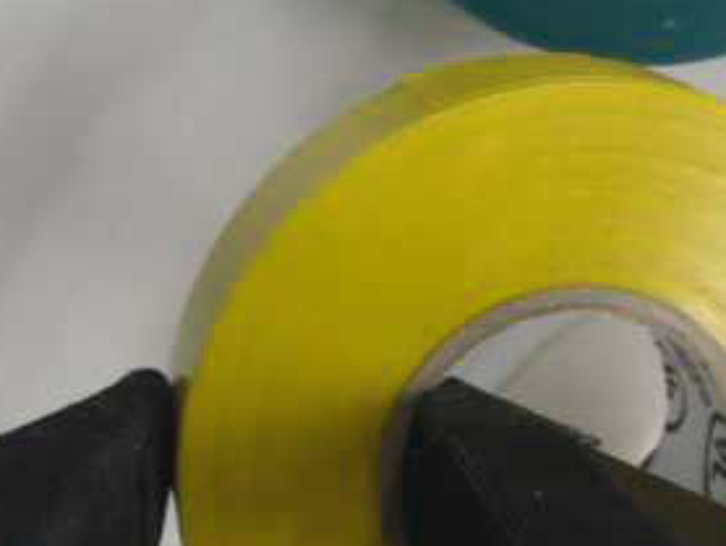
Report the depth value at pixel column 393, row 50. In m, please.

It's about 0.220 m away.

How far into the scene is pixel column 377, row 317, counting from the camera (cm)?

The depth is 13.4 cm.

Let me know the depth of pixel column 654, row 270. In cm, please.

Somewhere near 13.5 cm.

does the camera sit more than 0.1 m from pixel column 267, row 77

Yes

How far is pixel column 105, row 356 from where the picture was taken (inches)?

I'd estimate 8.5 in.

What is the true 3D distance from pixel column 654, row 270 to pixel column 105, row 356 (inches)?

About 3.9 in, straight-line.

